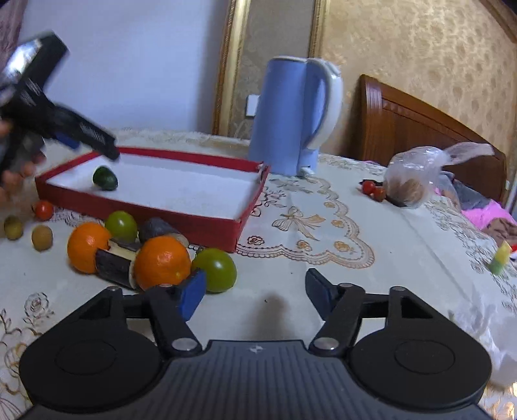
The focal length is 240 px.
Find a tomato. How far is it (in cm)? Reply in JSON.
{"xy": [218, 264], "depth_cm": 17.1}
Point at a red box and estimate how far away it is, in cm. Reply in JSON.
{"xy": [219, 232], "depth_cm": 21.7}
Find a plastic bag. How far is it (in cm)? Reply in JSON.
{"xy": [412, 172], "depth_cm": 35.7}
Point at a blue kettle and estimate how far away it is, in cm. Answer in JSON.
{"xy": [299, 110], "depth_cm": 40.7}
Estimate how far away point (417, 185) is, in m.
0.373
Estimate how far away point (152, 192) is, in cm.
31.5
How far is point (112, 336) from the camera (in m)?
0.053
